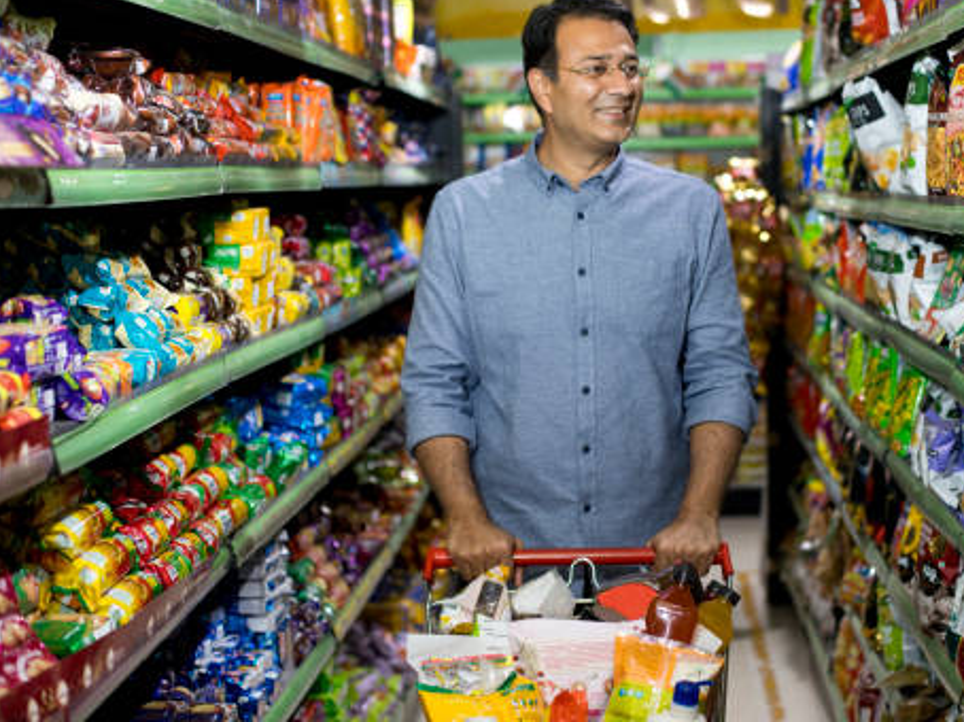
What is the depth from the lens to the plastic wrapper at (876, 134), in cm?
289.1
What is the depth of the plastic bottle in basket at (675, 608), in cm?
168.5
